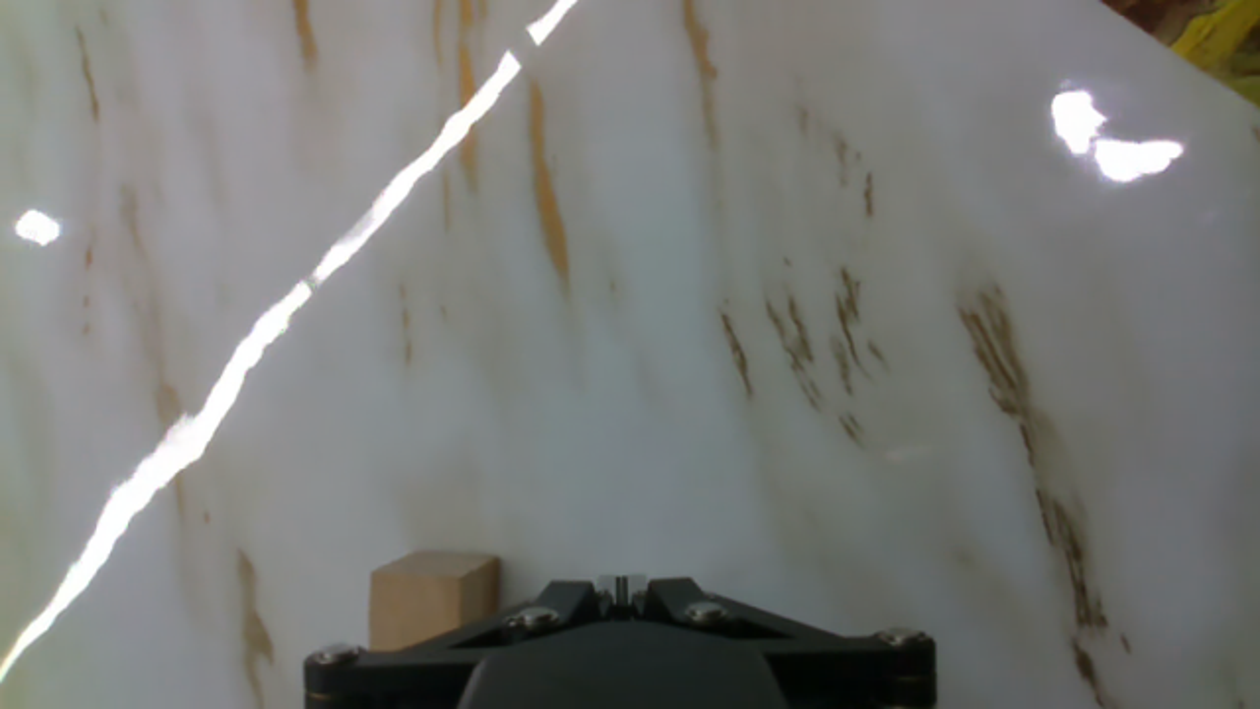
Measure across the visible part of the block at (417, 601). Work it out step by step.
Actual size ≈ 4.0 cm
Endpoints: (371, 601), (497, 601)
Apparent size = 497 − 371 = 126 px
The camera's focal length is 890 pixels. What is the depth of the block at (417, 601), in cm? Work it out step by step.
Depth = focal length × actual size / apparent size = 890 × 4.0 / 126 = 28.3 cm
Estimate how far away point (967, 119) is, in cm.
27.1
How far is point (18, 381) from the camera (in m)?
0.343
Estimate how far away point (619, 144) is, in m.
0.295
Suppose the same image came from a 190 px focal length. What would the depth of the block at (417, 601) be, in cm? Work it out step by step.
Depth = focal length × actual size / apparent size = 190 × 4.0 / 126 = 6.0 cm
